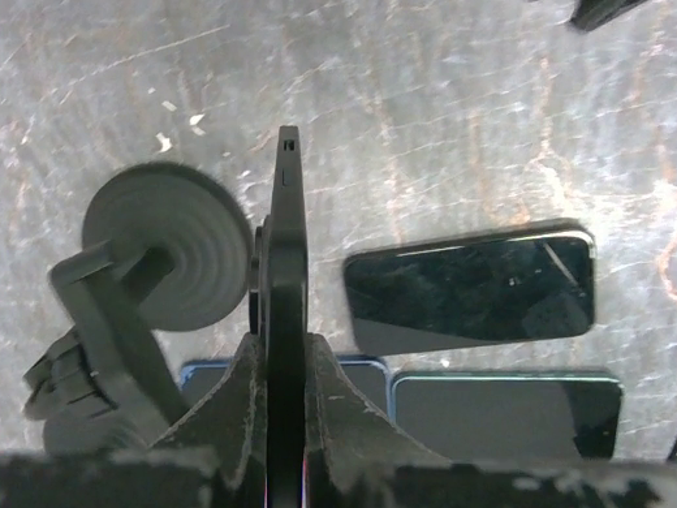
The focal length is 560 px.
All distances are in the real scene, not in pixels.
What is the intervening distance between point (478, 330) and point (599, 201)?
0.338 ft

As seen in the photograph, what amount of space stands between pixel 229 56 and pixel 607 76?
202 mm

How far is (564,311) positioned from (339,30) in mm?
211

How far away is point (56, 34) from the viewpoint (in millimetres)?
316

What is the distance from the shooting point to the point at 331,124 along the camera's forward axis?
325mm

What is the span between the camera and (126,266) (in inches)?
13.77

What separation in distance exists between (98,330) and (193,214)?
0.570ft

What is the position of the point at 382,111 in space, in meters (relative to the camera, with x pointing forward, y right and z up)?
(0.321, 0.024, 0.080)

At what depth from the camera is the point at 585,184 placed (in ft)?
1.077

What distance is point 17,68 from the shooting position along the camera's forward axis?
325 mm

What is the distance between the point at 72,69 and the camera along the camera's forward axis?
0.323m

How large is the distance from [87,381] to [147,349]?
0.071 ft

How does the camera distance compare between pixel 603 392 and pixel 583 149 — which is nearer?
pixel 583 149

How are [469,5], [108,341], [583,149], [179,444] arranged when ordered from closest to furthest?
[179,444], [108,341], [469,5], [583,149]

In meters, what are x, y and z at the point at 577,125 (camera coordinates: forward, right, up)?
(0.317, 0.129, 0.069)

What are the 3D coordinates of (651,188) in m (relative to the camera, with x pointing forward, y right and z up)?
(0.327, 0.174, 0.036)

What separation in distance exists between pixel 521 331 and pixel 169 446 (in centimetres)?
31.6

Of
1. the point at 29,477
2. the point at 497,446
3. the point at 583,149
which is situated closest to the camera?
the point at 29,477

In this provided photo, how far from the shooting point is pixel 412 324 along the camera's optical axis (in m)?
0.363

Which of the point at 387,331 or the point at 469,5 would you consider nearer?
the point at 469,5

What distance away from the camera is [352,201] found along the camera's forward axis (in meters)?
0.341

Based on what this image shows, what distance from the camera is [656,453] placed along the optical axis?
0.394m

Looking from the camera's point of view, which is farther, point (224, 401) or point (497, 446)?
point (497, 446)
